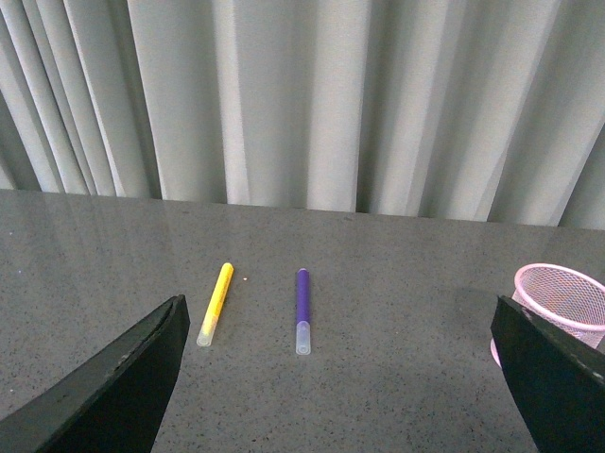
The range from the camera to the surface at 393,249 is 580 mm.
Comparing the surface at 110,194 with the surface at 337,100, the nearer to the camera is the surface at 337,100.
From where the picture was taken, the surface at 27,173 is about 706 mm away.
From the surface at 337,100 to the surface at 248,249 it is 265 mm.
